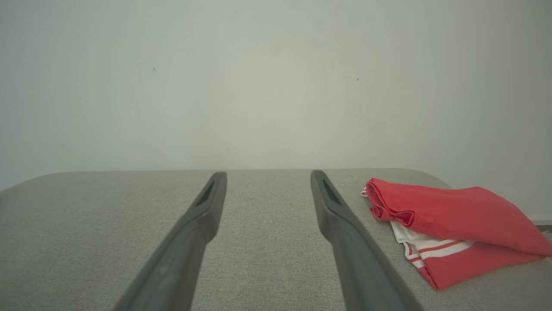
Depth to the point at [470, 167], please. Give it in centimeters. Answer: 55.4 centimeters.
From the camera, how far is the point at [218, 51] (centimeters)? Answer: 48.3 centimeters.
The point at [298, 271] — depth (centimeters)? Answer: 23.4 centimeters.
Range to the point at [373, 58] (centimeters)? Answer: 48.1 centimeters.
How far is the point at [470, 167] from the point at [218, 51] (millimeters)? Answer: 713 millimeters.
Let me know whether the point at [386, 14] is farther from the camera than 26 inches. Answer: Nope.
